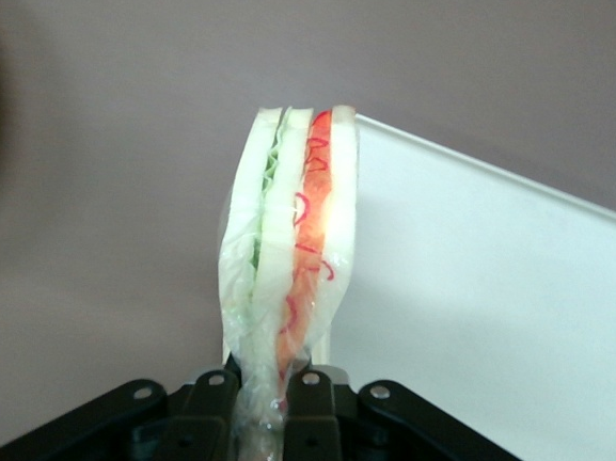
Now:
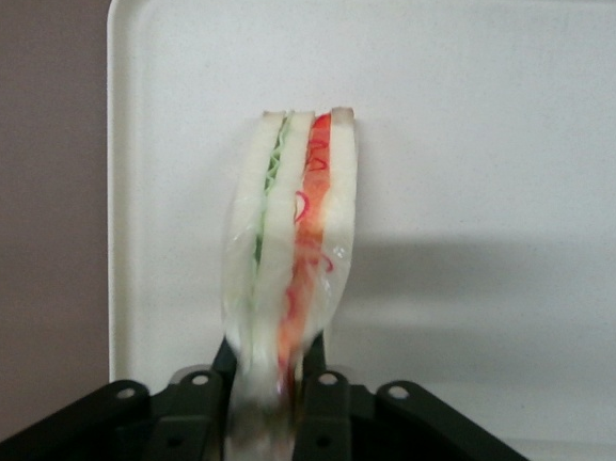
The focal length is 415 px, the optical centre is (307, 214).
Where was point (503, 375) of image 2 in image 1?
[467, 414]
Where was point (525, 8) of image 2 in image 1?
[546, 203]
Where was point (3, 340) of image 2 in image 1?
[165, 297]
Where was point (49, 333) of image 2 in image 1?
[196, 302]
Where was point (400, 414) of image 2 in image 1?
on the gripper
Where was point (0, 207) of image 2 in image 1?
[194, 215]
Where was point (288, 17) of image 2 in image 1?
[410, 163]
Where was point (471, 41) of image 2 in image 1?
[510, 211]
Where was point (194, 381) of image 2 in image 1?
on the gripper
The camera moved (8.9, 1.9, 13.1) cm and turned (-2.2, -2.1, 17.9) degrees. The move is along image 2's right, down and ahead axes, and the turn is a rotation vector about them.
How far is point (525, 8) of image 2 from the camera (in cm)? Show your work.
In image 1: (546, 203)
Lens distortion: small
Without the rotation = (546, 203) rotated by (2.2, 2.1, -17.9) degrees = (550, 109)
Disparity in y = 109 − 8 = 101 px
Pixels from centre = 109 − 214 = -105 px
Depth = (focal length × move down − pixels from centre × move ahead) / disparity = (415 × 1.9 − (-105) × 13.1) / 101 = (788.5 − (-1375.5)) / 101 = 2164 / 101 = 21.4 cm
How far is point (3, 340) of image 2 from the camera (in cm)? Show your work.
In image 1: (165, 297)
Lens distortion: small
Without the rotation = (165, 297) rotated by (2.2, 2.1, -17.9) degrees = (212, 316)
Disparity in x = 212 − 3 = 209 px
Pixels from centre = 212 − 307 = -95 px
Depth = (focal length × move right − pixels from centre × move ahead) / disparity = (415 × 8.9 − (-95) × 13.1) / 209 = (3693.5 − (-1244.5)) / 209 = 4938 / 209 = 23.6 cm
